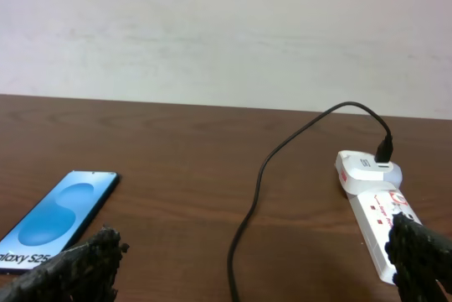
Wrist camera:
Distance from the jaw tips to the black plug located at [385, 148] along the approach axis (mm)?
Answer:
227 mm
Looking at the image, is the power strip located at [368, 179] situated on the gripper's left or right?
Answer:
Right
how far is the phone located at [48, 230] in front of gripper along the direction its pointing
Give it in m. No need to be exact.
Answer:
0.16 m
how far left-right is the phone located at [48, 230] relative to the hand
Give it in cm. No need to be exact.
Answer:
21 cm to the left
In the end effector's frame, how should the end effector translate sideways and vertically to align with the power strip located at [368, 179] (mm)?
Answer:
146 mm to the right, 94 mm down
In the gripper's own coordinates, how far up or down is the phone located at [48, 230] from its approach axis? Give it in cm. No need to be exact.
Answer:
13 cm down
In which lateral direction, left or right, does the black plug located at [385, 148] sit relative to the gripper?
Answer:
Right
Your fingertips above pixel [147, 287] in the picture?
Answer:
Yes
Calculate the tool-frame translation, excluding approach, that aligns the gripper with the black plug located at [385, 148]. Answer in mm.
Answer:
168 mm to the right, 62 mm down
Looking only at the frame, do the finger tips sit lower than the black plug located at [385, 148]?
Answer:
Yes
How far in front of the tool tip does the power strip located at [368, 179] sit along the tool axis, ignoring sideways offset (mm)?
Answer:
206 mm
